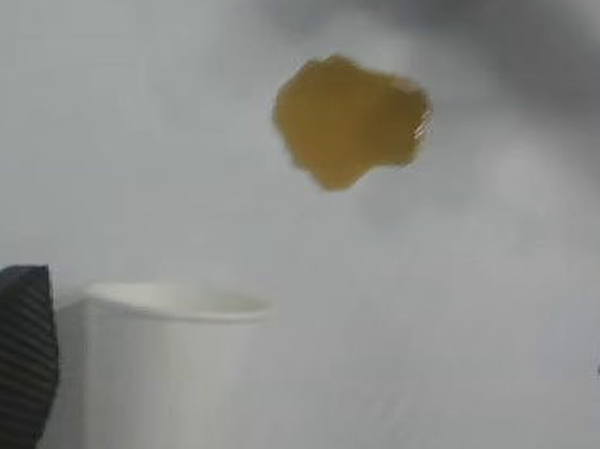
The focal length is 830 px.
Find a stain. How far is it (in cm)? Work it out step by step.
Position in the image: (350, 118)
Endpoints: (277, 101), (417, 152)
Span in the image = √((417 - 277)² + (152 - 101)²) = 149 px
Physical span ≈ 7.4 cm
Depth = focal length · physical span / span in the image = 830 · 7.4 / 149 = 41.2 cm
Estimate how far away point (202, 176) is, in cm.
38.6
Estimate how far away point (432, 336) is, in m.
0.39
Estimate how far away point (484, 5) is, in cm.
45.0
